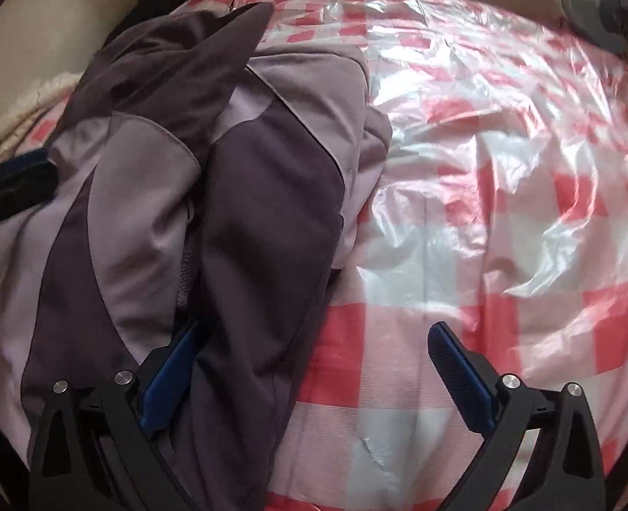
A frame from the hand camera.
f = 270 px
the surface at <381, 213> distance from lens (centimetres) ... 14.9
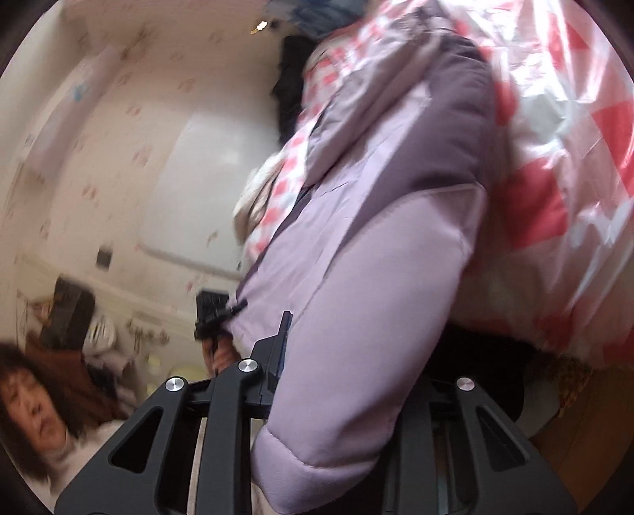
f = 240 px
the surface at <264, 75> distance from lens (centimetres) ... 120.0
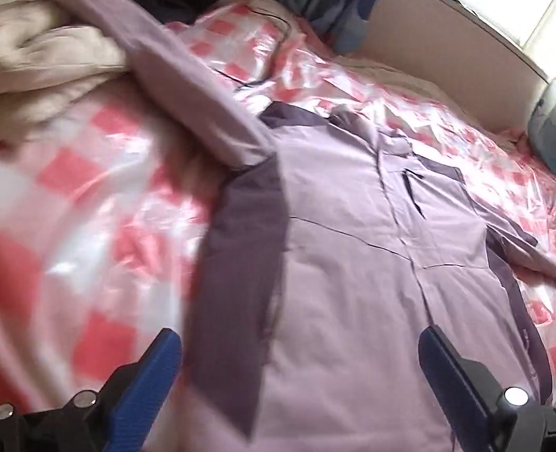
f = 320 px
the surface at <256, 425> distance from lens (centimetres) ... 23.7
